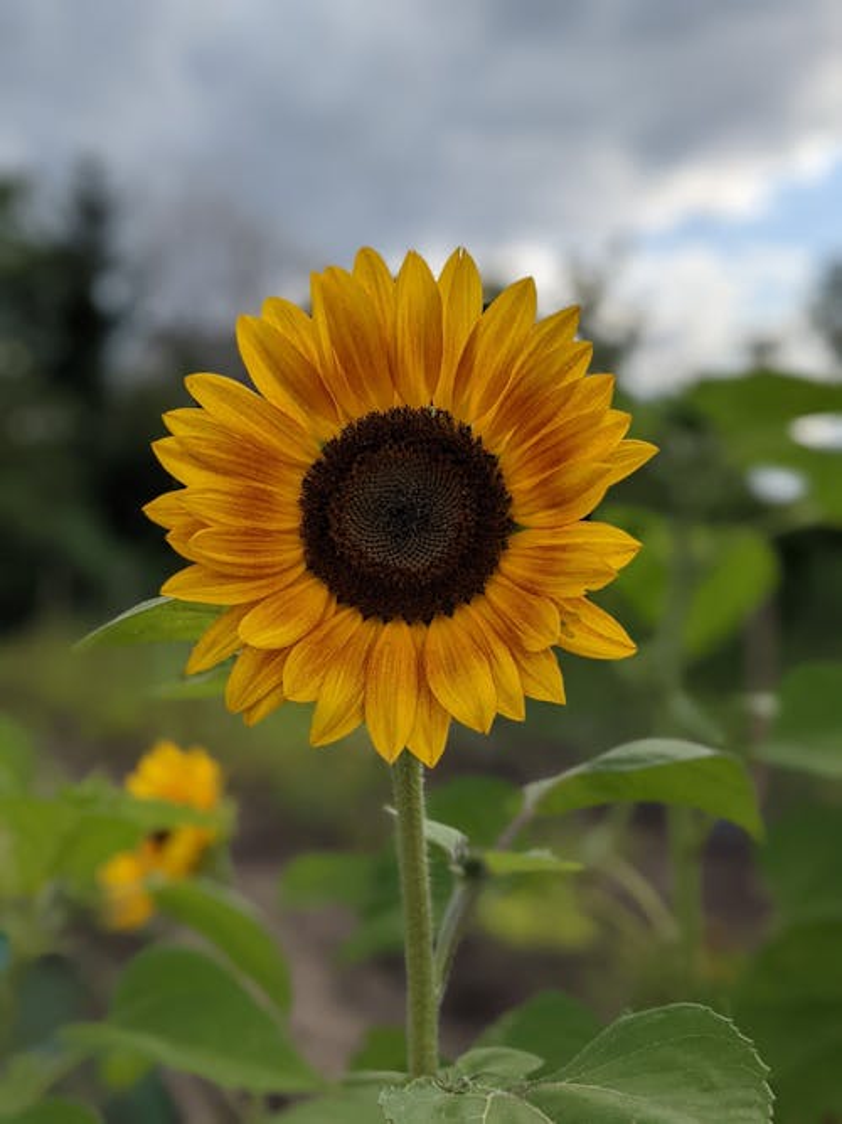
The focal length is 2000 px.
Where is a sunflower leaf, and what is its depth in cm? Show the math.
Pixel: (196, 1025)
Endpoints: (118, 995), (314, 1075)
Apparent size = √((314 − 118)² + (1075 − 995)²) = 212 px
Real size ≈ 7.9 cm
Depth = focal length × real size / apparent size = 2000 × 7.9 / 212 = 74.5 cm
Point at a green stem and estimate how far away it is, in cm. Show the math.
Pixel: (416, 917)
Endpoints: (406, 752), (423, 1075)
Apparent size = √((423 − 406)² + (1075 − 752)²) = 323 px
Real size ≈ 9.7 cm
Depth = focal length × real size / apparent size = 2000 × 9.7 / 323 = 60.1 cm
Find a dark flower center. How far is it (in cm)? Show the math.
Pixel: (405, 514)
Endpoints: (374, 615), (436, 410)
Apparent size = √((436 − 374)² + (615 − 410)²) = 214 px
Real size ≈ 6.7 cm
Depth = focal length × real size / apparent size = 2000 × 6.7 / 214 = 62.6 cm
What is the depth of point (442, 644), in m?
0.60
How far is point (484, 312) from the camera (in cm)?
60.2
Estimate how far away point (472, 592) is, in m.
0.61
